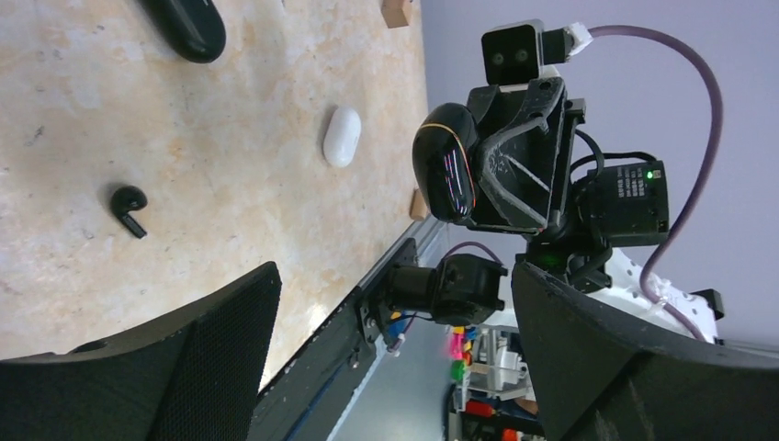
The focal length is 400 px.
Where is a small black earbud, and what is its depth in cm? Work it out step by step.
Pixel: (128, 199)
Endpoints: (121, 222), (145, 197)
Span in the image = √((145 − 121)² + (222 − 197)²) = 35 px
True span ≈ 1.8 cm
Distance from the camera = focal length × true span ÷ span in the image = 400 × 1.8 ÷ 35 = 20.6 cm
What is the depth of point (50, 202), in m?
0.188
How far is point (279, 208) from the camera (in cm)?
34.5
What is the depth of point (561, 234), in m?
0.338
